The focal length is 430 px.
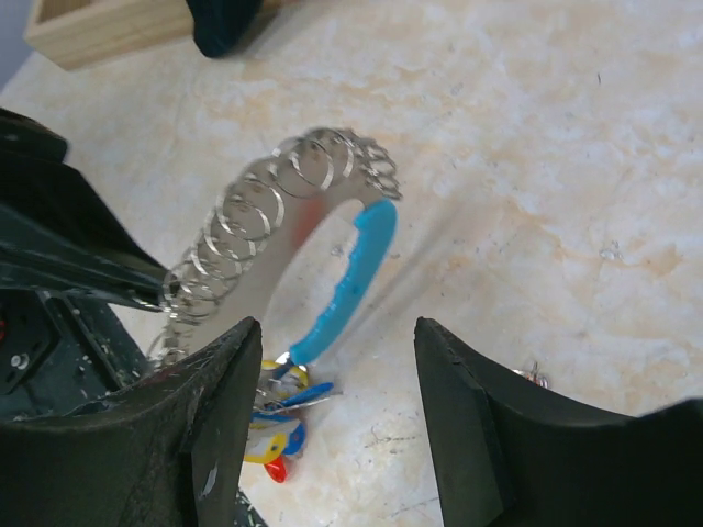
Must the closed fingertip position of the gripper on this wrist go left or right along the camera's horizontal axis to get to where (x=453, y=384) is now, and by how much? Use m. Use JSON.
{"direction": "right", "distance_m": 0.027}

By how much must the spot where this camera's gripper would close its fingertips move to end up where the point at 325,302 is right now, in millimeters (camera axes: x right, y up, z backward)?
(-14, -5, -152)

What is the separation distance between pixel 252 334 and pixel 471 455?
0.235 ft

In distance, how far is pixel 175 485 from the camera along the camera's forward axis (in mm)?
71

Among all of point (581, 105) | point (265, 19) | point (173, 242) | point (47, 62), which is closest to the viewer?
point (581, 105)

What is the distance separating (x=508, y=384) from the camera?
0.09 metres

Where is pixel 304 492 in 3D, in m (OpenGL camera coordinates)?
(-0.029, -0.143, -0.271)

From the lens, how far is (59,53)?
1.509 ft

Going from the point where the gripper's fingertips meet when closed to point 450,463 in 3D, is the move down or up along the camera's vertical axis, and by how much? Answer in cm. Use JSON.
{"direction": "down", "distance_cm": 2.6}

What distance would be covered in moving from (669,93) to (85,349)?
474 mm

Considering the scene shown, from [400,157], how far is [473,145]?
5.2 cm

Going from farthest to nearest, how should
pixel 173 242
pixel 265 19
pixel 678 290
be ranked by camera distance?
pixel 265 19
pixel 173 242
pixel 678 290

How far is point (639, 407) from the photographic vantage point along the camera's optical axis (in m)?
0.22

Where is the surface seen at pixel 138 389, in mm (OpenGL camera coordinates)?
(-43, -25, -86)

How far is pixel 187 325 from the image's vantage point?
16.6 cm

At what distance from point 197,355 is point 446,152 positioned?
0.24m

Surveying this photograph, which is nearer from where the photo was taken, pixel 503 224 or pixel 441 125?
pixel 503 224

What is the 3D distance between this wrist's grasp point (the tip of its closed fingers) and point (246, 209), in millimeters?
55

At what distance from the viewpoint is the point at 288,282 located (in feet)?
1.04

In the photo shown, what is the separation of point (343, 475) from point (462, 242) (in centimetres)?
16.5

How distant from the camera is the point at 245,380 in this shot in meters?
0.12

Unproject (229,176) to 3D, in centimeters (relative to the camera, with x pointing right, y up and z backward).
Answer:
(-10.3, 7.7, -36.3)

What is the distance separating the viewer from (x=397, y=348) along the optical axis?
275mm

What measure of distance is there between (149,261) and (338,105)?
0.23m

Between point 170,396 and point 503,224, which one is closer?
point 170,396

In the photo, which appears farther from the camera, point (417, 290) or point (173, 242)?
point (173, 242)

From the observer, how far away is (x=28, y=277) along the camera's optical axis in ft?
0.47
